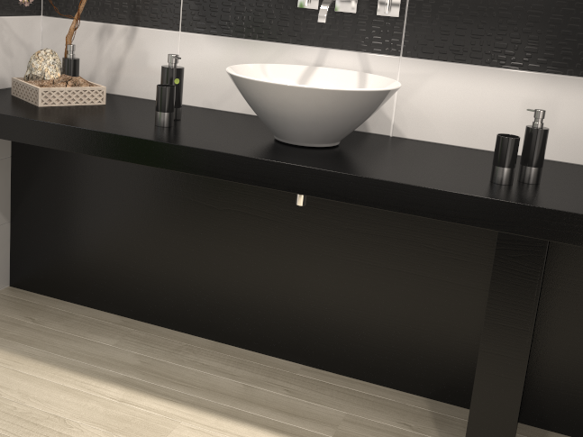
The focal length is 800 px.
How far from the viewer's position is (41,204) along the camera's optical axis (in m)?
3.19

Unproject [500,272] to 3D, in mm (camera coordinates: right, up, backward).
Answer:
(545, -139, -2130)

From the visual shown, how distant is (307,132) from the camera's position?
2430 millimetres

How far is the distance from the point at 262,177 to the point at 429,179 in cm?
47

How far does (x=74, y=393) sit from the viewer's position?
259 centimetres

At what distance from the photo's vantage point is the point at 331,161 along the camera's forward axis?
2.33 meters

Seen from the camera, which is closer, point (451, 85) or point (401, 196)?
point (401, 196)

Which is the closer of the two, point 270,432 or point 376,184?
point 376,184

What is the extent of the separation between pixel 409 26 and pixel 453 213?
33.6 inches

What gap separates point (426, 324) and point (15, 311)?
158cm

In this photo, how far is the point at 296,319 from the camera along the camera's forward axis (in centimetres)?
291

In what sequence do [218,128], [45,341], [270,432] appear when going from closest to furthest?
1. [270,432]
2. [218,128]
3. [45,341]

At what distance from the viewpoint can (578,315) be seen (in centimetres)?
256

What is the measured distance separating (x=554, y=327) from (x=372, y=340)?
600mm

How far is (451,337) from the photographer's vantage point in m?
2.72

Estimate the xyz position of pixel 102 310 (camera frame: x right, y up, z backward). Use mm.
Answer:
(-760, -368, -3205)

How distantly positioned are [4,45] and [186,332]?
4.31 feet

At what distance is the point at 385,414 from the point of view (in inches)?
105

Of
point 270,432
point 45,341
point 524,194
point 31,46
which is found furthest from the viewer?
point 31,46

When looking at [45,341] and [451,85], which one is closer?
[451,85]

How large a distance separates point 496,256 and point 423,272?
1.94 feet

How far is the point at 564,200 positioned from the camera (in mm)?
2139

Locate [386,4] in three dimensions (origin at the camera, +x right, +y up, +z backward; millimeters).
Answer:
(318, 717, -2658)
